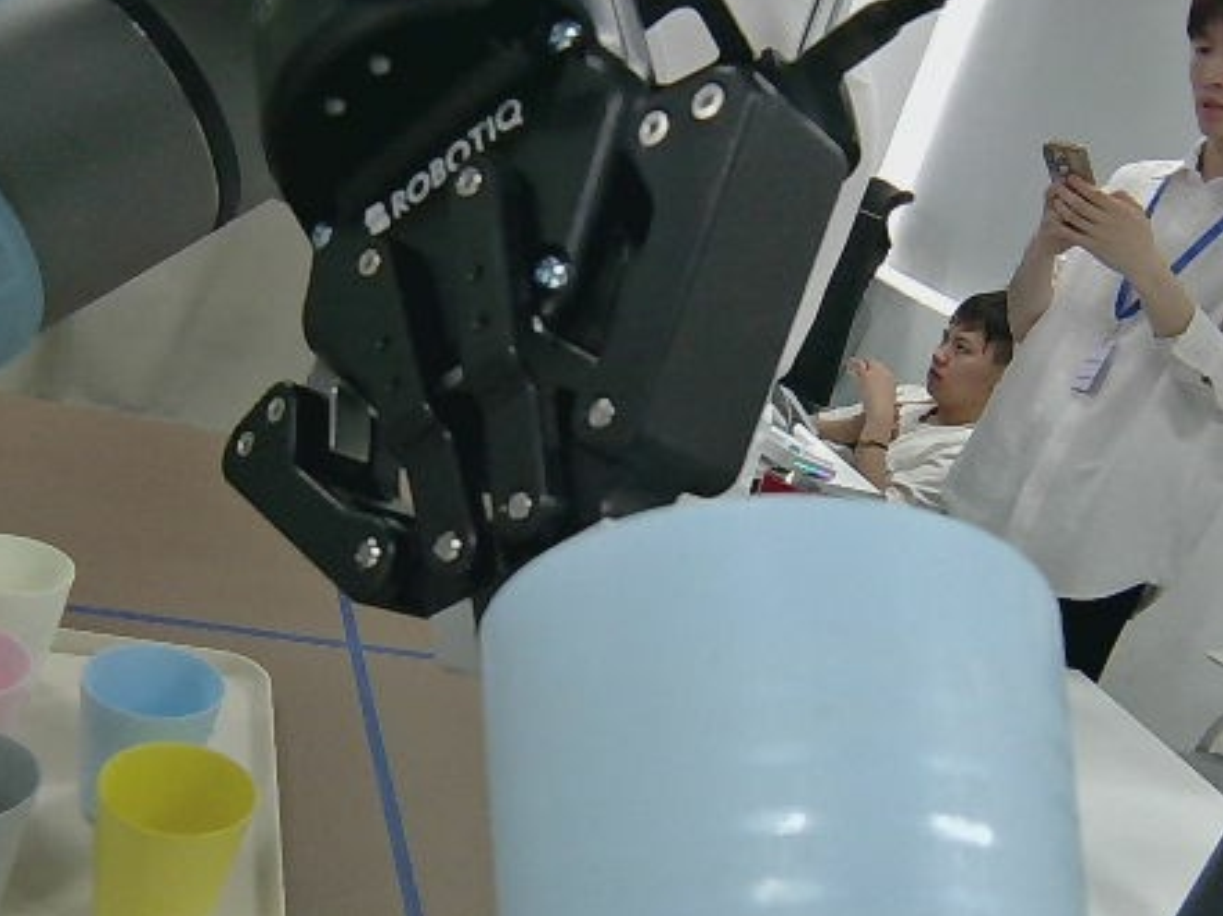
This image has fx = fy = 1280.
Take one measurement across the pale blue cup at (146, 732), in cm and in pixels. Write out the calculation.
True span ≈ 6.5 cm
Edges: (82, 730), (210, 734)
Apparent span = √((210 − 82)² + (734 − 730)²) = 128 px
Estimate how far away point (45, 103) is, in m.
0.278
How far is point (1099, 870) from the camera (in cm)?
124.6
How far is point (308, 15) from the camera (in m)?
0.229
